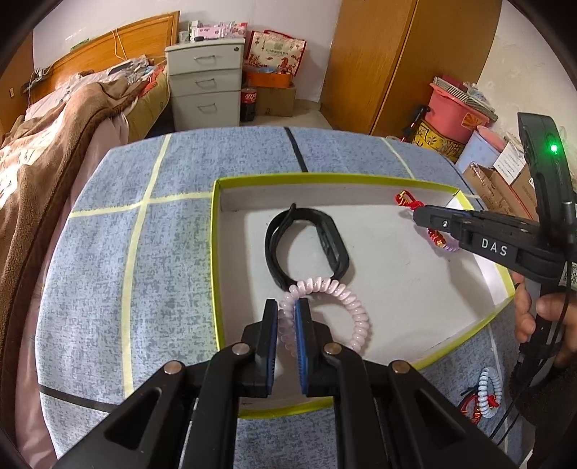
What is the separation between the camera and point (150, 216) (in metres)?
0.162

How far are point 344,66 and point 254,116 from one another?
672 mm

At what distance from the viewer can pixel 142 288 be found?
0.129 metres

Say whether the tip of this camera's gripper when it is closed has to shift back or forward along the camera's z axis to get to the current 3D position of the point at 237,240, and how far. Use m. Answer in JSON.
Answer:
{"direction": "forward", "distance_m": 0.030}

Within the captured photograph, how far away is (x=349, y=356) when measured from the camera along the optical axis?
6.9cm

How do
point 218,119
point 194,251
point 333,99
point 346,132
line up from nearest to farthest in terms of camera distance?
point 194,251 < point 346,132 < point 218,119 < point 333,99

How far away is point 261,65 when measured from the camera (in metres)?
1.036

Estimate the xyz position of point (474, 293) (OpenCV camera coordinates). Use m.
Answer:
(0.194, 0.046, 0.163)

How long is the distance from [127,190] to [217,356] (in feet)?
0.642

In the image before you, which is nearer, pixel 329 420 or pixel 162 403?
pixel 162 403

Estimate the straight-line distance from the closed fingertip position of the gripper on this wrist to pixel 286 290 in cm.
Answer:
1.1

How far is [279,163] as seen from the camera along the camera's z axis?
218 mm

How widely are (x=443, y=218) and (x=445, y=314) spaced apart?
8.2 centimetres

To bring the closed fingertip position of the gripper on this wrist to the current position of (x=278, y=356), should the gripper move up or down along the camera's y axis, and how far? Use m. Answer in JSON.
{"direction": "down", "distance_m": 0.029}

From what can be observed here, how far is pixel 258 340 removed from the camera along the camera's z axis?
0.266ft

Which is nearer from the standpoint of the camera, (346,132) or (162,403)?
(162,403)

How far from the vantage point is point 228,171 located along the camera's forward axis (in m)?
0.203

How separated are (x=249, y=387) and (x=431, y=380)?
0.465 ft

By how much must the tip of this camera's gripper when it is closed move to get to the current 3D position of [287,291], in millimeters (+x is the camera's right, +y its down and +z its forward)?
(1, -8, 7)

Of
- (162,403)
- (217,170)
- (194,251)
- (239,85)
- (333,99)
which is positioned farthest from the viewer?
(333,99)

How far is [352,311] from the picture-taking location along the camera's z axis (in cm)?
13.7

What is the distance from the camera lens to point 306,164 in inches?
8.81

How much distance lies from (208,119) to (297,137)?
107.4cm

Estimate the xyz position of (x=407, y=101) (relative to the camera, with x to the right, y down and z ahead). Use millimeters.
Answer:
(563, -678, 742)

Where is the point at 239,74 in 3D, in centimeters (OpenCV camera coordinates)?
(-23.2, -88.4, 85.6)

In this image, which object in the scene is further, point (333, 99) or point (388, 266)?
point (333, 99)

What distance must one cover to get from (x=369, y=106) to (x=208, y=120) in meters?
0.862
